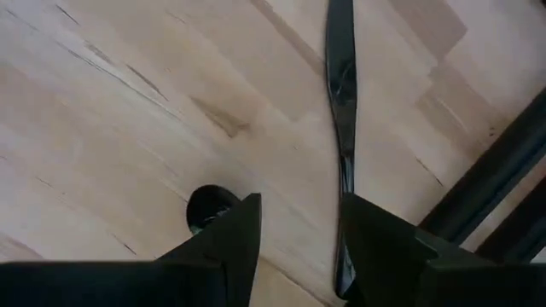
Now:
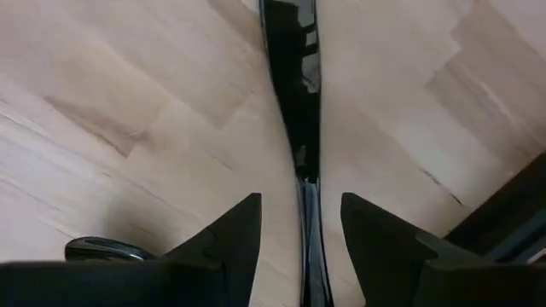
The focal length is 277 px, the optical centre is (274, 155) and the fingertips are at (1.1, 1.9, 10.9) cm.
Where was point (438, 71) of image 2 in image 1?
[421, 96]
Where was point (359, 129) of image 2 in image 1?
[377, 128]
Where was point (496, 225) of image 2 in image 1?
[464, 197]
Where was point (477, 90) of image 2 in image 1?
[444, 110]
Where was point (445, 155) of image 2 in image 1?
[429, 150]
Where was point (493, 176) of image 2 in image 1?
[459, 166]
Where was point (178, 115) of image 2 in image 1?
[269, 114]
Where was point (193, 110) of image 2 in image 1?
[279, 111]
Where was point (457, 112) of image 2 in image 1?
[434, 122]
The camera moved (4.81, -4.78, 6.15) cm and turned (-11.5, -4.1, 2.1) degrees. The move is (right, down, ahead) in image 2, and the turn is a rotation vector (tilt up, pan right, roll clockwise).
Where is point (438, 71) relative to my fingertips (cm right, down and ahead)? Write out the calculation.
In image 1: (421, 96)
Lens distortion: small
With the camera's turn undone = (421, 96) rotated by (11.5, 4.1, -2.1) degrees = (456, 24)
Disparity in y = 24 - 71 = -47 px
Pixels from centre = 24 - 155 = -131 px
Depth = (focal length · move down - pixels from centre · move ahead) / disparity = (277 · (-4.78) - (-131) · 6.15) / (-47) = (-1324.06 - (-805.65)) / (-47) = -518.41 / (-47) = 11.0 cm
Right of the camera = (x - centre x) · depth / focal length = (438 - 274) · 11.0 / 277 = 6.5 cm
Down from the camera = (y - centre y) · depth / focal length = (71 - 155) · 11.0 / 277 = -3.3 cm
Offset = (right, down, depth) - fingertips = (6.5, -3.3, 11.0) - (1.1, 1.9, 10.9) = (5.4, -5.2, 0.1) cm
Would closing now pinch that exact spot? no
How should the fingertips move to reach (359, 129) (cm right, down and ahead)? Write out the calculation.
In image 1: (377, 128)
Lens distortion: small
With the camera's turn undone = (377, 128) rotated by (11.5, 4.1, -2.1) degrees = (403, 64)
Disparity in y = 64 - 129 = -65 px
Pixels from centre = 64 - 155 = -91 px
Depth = (focal length · move down - pixels from centre · move ahead) / disparity = (277 · (-4.78) - (-91) · 6.15) / (-65) = (-1324.06 - (-559.65)) / (-65) = -764.41 / (-65) = 11.8 cm
Right of the camera = (x - centre x) · depth / focal length = (359 - 274) · 11.8 / 277 = 3.6 cm
Down from the camera = (y - centre y) · depth / focal length = (129 - 155) · 11.8 / 277 = -1.1 cm
Offset = (right, down, depth) - fingertips = (3.6, -1.1, 11.8) - (1.1, 1.9, 10.9) = (2.5, -3.0, 0.9) cm
Would closing now pinch that exact spot? no
